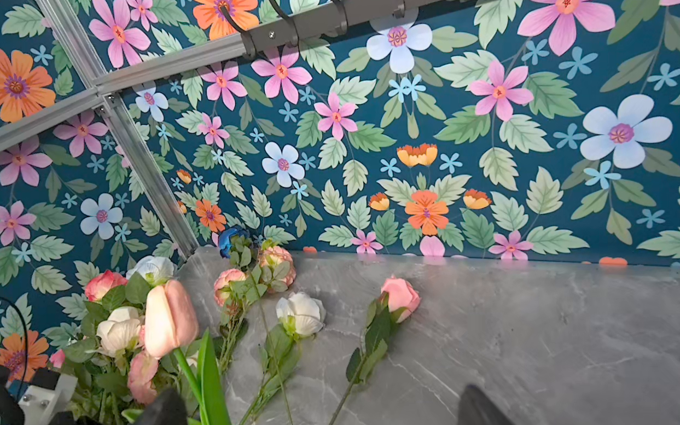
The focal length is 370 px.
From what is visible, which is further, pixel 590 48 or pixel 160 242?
pixel 160 242

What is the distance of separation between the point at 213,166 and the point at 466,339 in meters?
0.543

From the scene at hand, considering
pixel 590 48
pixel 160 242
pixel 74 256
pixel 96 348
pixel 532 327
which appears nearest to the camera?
pixel 590 48

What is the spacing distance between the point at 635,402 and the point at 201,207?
2.516 ft

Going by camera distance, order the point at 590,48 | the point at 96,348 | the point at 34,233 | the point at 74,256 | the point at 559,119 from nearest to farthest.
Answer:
1. the point at 590,48
2. the point at 559,119
3. the point at 96,348
4. the point at 34,233
5. the point at 74,256

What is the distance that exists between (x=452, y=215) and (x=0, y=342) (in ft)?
2.533

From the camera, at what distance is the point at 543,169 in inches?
20.16

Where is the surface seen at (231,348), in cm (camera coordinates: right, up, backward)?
(-17.5, -20.1, -58.2)

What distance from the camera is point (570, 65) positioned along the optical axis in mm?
435

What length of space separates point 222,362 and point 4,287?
0.400m

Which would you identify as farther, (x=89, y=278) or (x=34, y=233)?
(x=89, y=278)

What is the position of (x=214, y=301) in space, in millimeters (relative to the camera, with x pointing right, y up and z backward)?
(-245, -159, -699)

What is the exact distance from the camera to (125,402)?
0.516 meters

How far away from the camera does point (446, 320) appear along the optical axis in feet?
1.772

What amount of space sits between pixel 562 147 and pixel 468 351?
0.269m

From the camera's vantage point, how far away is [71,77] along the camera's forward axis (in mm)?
667

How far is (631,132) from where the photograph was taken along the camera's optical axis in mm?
452

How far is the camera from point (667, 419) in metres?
0.396

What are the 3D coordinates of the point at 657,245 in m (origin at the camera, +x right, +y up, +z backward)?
(0.407, -0.039, -0.516)

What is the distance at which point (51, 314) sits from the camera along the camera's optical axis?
2.117ft

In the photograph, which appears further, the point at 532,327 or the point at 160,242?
the point at 160,242

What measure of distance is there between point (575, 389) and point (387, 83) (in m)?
0.407

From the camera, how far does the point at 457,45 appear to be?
1.515 feet
